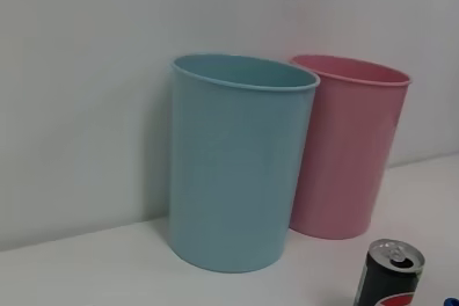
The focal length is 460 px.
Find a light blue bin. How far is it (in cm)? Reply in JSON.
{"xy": [237, 143], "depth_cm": 45.1}
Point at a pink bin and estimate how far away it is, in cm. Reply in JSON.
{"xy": [354, 119], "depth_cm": 54.7}
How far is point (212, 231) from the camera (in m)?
0.496
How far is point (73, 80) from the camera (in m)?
0.483
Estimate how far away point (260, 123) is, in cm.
44.4
